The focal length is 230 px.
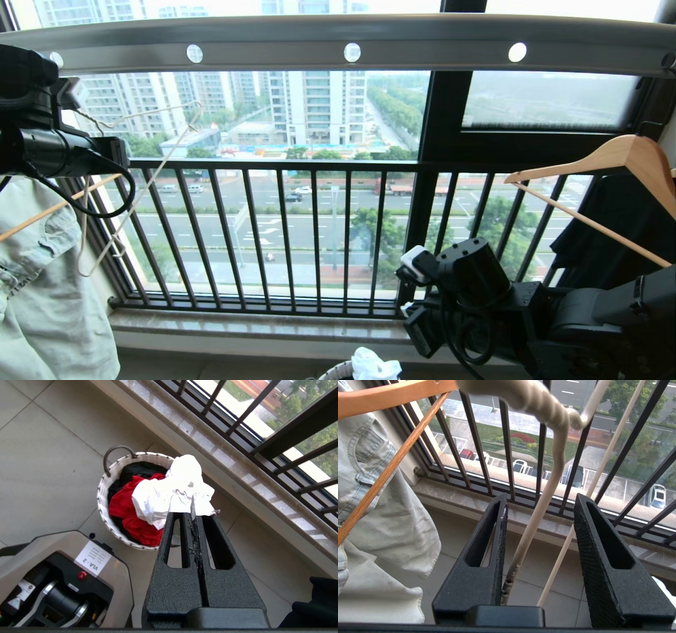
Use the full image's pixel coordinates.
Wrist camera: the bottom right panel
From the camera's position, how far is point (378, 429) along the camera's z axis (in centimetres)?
44.6

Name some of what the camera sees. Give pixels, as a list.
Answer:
- wooden hanger [366, 397]

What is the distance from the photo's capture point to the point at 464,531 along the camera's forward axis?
4.018ft

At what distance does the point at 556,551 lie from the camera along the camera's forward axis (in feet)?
3.744

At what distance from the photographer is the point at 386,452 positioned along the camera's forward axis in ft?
1.493
